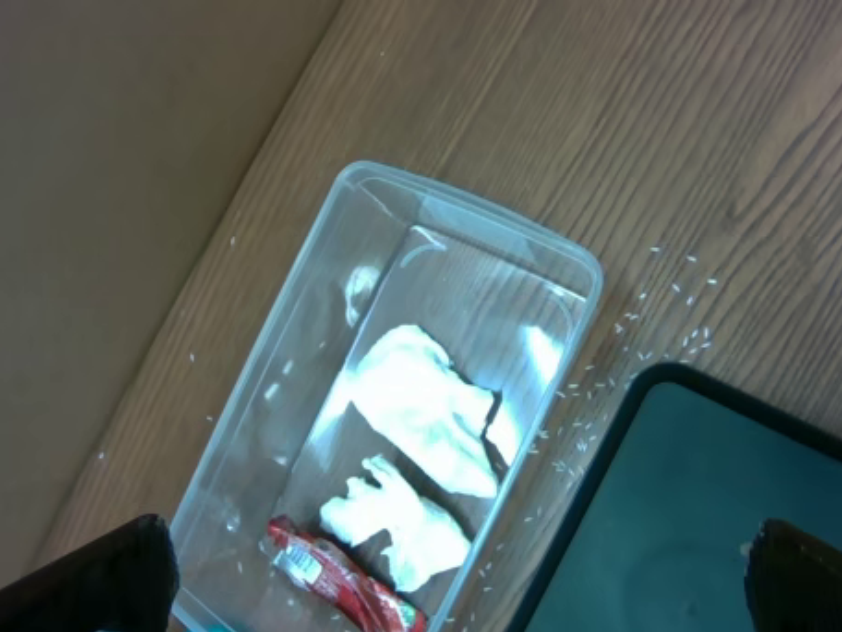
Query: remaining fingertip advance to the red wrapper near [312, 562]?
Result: About 25.0 centimetres
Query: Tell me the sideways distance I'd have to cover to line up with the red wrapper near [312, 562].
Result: Left by 10.7 centimetres
